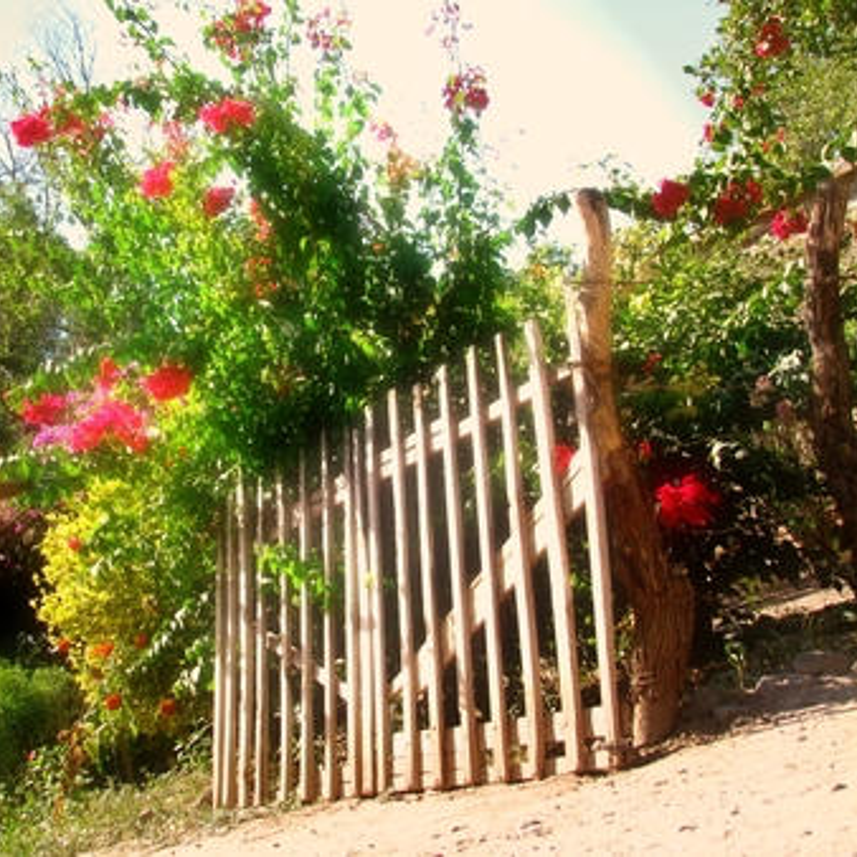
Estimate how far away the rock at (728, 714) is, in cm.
377.5
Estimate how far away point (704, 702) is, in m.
3.906
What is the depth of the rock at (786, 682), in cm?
390.5
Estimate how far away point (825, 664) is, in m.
4.000
